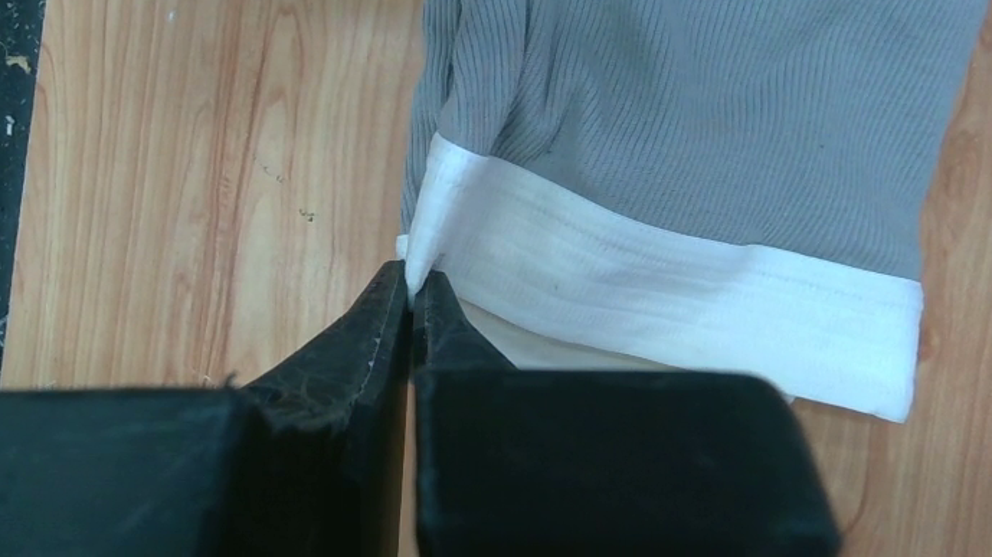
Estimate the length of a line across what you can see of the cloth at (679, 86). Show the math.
Actual span: about 13.4 cm
Endpoints: (425, 34), (940, 140)
Span in the image = sqrt((940 - 425)^2 + (140 - 34)^2) = 526 px
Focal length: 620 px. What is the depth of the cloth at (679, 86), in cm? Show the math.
Depth = focal length * actual span / span in the image = 620 * 13.4 / 526 = 15.8 cm
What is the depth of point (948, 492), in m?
0.166
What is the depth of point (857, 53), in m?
0.151
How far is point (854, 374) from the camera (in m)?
0.153
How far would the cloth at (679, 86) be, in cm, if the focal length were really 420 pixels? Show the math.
Depth = focal length * actual span / span in the image = 420 * 13.4 / 526 = 10.7 cm
